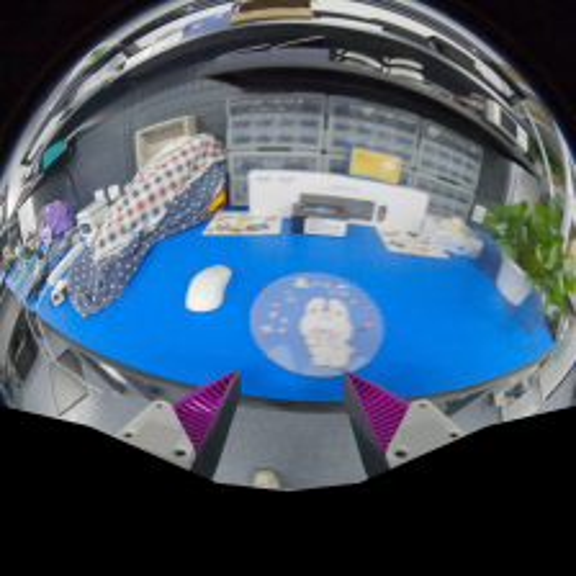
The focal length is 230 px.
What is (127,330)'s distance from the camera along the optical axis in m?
0.33

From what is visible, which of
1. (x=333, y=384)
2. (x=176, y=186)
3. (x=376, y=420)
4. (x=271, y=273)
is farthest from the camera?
(x=176, y=186)

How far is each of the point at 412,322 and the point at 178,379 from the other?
1.345 feet

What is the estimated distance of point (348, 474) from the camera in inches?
29.20

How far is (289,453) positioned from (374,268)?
36.07 inches

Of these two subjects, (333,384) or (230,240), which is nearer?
(333,384)

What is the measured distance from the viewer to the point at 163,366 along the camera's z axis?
0.951 ft

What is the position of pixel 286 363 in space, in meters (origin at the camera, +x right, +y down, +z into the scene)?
(-0.002, 0.110, 0.310)

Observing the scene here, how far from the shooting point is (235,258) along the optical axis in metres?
0.51

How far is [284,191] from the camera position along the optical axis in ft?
2.13

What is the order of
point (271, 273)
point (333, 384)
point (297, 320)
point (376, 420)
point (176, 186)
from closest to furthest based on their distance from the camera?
point (376, 420) → point (333, 384) → point (297, 320) → point (271, 273) → point (176, 186)

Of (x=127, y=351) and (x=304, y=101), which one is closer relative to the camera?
(x=127, y=351)

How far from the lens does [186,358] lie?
0.31 metres

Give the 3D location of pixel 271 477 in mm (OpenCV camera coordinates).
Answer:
(-73, 812, 693)

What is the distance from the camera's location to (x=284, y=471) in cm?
76.6

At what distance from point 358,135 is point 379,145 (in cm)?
8.3

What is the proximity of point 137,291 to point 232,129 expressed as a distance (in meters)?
0.62

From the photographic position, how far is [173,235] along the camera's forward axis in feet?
1.96

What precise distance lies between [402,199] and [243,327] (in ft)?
2.02

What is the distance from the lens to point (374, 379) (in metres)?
0.29

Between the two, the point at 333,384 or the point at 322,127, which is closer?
the point at 333,384

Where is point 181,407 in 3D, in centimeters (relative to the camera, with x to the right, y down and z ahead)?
(-5.5, 6.2, 9.4)

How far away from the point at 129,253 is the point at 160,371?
1.152ft
